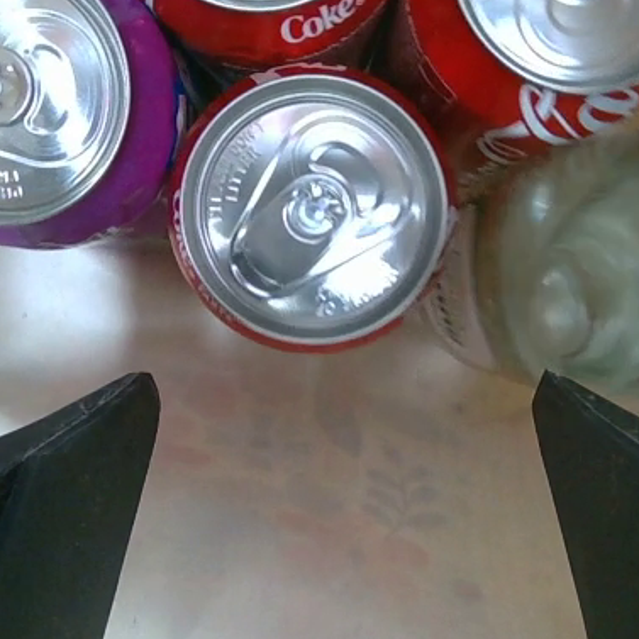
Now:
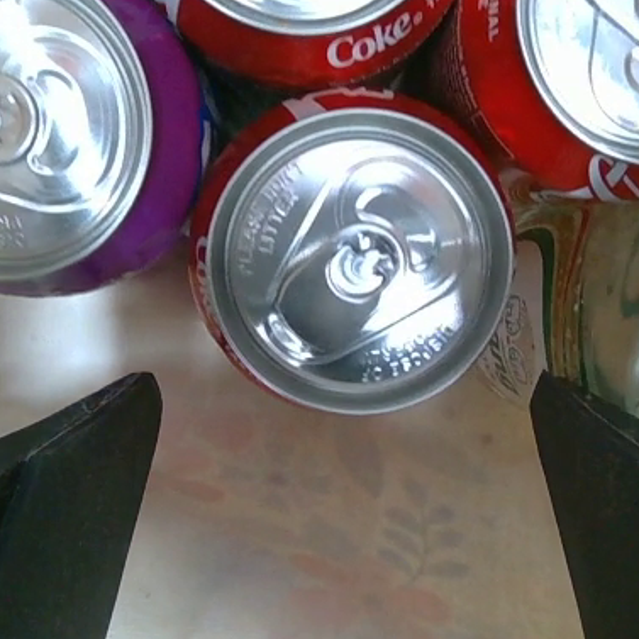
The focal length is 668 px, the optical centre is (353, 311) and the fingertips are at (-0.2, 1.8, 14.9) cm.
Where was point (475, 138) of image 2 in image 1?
[415, 96]
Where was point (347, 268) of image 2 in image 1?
[302, 212]
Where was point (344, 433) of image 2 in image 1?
[323, 401]
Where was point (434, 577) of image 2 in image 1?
[413, 528]
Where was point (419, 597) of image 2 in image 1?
[400, 547]
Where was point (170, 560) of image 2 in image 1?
[163, 520]
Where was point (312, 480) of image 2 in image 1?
[295, 444]
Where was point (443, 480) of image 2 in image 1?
[419, 443]
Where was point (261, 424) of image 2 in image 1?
[244, 396]
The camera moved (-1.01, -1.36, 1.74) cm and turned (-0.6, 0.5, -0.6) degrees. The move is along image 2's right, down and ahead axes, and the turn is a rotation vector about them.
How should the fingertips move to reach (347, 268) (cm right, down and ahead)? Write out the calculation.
Match in image 1: (302, 212)
Lens distortion: small
Corrected for the turn = (302, 212) rotated by (0.6, -0.5, 0.6) degrees = (297, 204)
Disparity in y = 204 - 268 = -64 px
Pixels from centre = 204 - 311 = -107 px
Depth = (focal length × move down - pixels from centre × move ahead) / disparity = (668 × (-1.36) - (-107) × 1.74) / (-64) = (-908.48 - (-186.18)) / (-64) = -722.3 / (-64) = 11.3 cm
Right of the camera = (x - centre x) × depth / focal length = (347 - 353) × 11.3 / 668 = -0.1 cm
Down from the camera = (y - centre y) × depth / focal length = (268 - 311) × 11.3 / 668 = -0.7 cm
From the fingertips = (right, down, depth) - fingertips = (-0.1, -0.7, 11.3) - (-0.2, 1.8, 14.9) = (0.1, -2.5, -3.6) cm
If I closed now, would that point be between the fingertips? no
